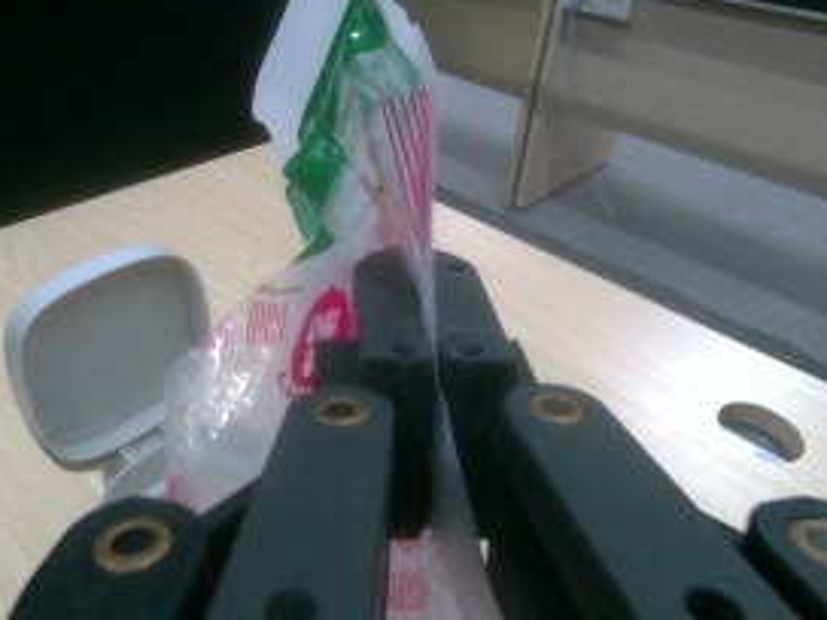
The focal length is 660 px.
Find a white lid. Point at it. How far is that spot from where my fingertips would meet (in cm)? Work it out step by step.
Where the fingertips would meet: pixel (397, 294), depth ≈ 11.2 cm
White lid: pixel (107, 323), depth ≈ 23.3 cm
Forward = object depth - fingertip depth = 23.3 - 11.2 = 12.1 cm
Right of the fingertips ≈ -9.2 cm
Down from the fingertips ≈ 1.8 cm
Distance = √(forward² + right² + down²) = √(12.1² + (-9.2)² + 1.8²) = 15.3 cm
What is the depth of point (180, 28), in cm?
100.8
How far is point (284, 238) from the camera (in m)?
0.583
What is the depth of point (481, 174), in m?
2.205
